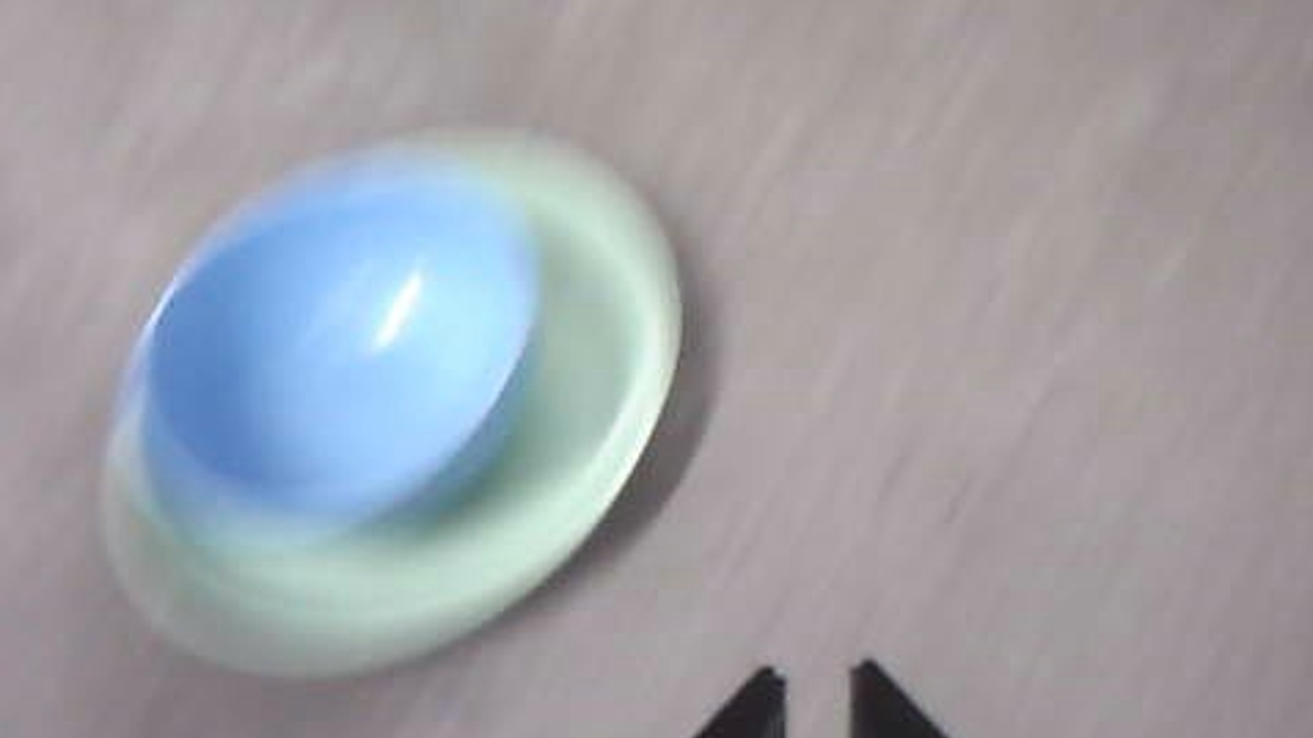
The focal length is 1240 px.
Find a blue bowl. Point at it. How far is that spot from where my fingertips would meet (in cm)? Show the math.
Where the fingertips would meet: at (822, 707), depth ~ 12.3 cm
Blue bowl: at (328, 364), depth ~ 46.9 cm
Ahead = object depth - fingertip depth = 46.9 - 12.3 = 34.6 cm
Right of the fingertips ~ -18.3 cm
Down from the fingertips ~ -4.6 cm
Straight-line distance = sqrt(ahead**2 + right**2 + down**2) = sqrt(34.6**2 + (-18.3)**2 + (-4.6)**2) = 39.4 cm
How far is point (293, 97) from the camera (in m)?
0.561
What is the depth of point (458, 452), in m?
0.403
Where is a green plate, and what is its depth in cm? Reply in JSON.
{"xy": [353, 604], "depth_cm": 42.1}
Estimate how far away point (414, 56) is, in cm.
56.7
